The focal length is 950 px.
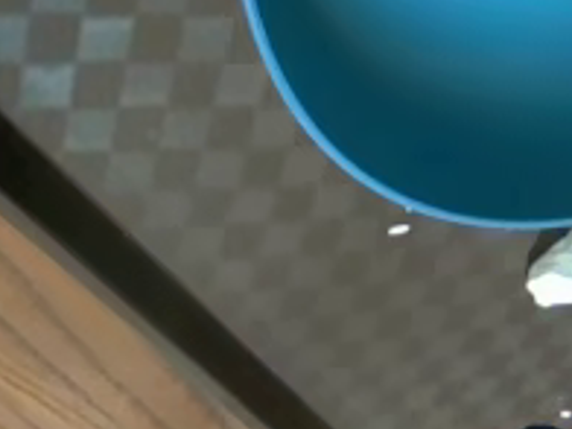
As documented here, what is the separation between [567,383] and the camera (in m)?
0.389

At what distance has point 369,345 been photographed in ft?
1.068

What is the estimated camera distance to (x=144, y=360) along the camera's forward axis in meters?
0.288

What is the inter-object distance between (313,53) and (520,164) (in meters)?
0.064

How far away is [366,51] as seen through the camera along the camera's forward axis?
0.226m

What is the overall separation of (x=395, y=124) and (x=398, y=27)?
0.087 ft

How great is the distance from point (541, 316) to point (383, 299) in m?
0.069

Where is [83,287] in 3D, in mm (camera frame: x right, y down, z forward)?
(-56, 20, 260)

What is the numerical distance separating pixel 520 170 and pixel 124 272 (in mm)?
101

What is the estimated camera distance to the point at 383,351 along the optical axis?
13.01 inches

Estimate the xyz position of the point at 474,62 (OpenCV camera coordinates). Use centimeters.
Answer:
(4.4, -3.7, 24.7)

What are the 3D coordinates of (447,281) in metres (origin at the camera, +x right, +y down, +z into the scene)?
(0.048, 0.020, 0.321)

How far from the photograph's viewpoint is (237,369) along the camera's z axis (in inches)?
11.86

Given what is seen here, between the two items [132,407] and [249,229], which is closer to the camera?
[249,229]

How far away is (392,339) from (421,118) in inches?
4.53

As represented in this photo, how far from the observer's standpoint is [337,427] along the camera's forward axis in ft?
1.137

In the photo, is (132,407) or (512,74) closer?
(512,74)

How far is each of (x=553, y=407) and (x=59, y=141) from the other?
0.243 meters

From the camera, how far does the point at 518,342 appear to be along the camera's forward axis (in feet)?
1.173

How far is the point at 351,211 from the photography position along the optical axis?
11.13 inches
